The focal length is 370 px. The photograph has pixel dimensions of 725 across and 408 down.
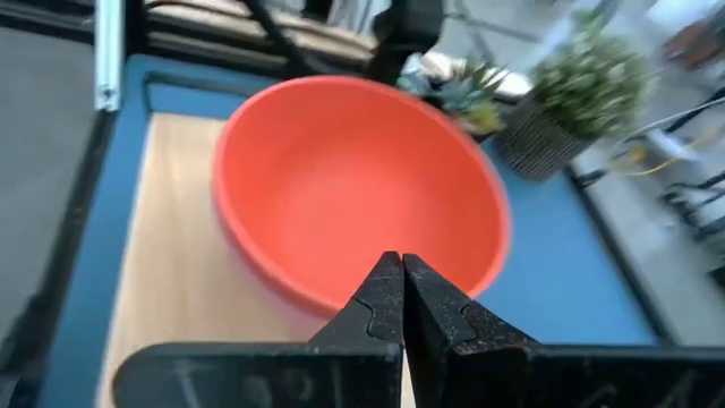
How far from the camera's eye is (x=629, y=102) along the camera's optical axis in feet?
1.669

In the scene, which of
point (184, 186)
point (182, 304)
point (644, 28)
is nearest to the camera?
point (182, 304)

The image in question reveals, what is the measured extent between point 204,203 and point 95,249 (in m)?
0.178

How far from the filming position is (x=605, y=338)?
50.3 centimetres

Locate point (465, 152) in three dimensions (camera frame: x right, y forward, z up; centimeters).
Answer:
(5.7, 22.0, 3.2)

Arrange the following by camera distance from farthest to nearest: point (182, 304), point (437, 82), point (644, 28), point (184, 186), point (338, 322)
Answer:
point (644, 28) → point (437, 82) → point (184, 186) → point (182, 304) → point (338, 322)

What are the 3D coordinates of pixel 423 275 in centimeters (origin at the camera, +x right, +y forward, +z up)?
(1.3, 8.6, -1.6)

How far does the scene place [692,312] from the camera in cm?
205.1

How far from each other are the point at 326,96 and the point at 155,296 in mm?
148

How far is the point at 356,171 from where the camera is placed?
0.792 ft

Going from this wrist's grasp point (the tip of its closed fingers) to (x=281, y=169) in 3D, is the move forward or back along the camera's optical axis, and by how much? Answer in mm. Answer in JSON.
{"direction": "forward", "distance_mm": 111}

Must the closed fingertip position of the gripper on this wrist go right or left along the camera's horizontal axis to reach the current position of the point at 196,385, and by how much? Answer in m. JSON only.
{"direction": "left", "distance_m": 0.027}

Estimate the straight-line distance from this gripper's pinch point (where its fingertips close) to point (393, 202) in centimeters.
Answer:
13.2

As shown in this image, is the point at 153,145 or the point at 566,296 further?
the point at 566,296

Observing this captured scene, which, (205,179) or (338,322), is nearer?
(338,322)

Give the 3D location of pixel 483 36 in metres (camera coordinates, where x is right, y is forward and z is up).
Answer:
(0.941, 3.007, 1.400)

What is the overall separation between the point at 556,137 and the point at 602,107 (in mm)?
77

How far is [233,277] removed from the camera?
22.0cm

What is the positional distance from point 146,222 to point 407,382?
0.186 meters

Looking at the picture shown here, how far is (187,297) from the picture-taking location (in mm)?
205

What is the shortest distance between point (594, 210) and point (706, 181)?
301.8 cm

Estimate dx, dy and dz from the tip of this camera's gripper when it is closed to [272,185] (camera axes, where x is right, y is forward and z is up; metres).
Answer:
(-0.068, 0.106, 0.031)

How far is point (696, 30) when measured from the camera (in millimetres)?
3418

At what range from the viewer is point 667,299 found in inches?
80.34

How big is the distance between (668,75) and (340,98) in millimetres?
4764

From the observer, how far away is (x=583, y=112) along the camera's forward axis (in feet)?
1.714

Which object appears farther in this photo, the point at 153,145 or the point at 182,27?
the point at 182,27
